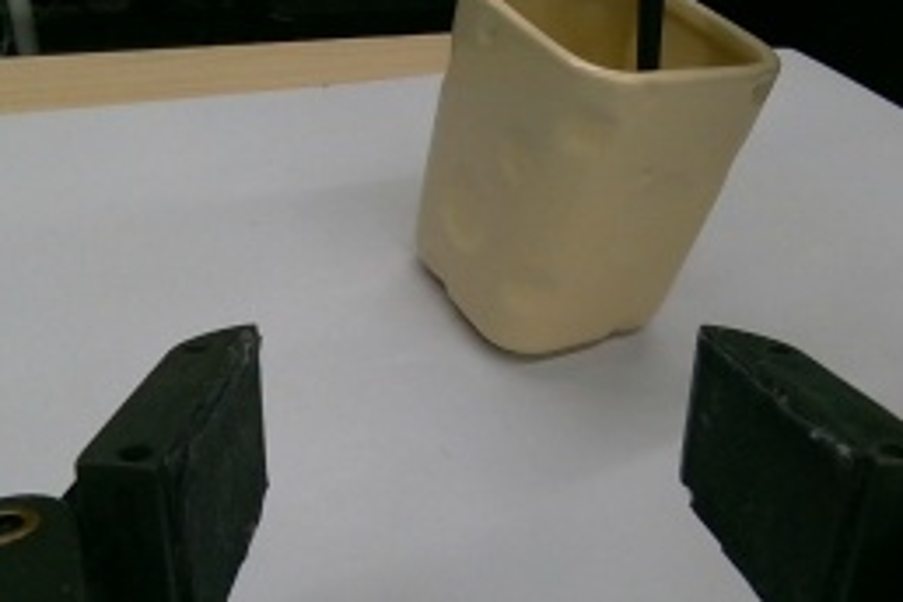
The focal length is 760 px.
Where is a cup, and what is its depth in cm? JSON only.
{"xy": [582, 145], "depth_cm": 21.4}
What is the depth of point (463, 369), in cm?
27.3
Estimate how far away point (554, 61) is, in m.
0.21
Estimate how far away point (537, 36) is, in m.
0.21
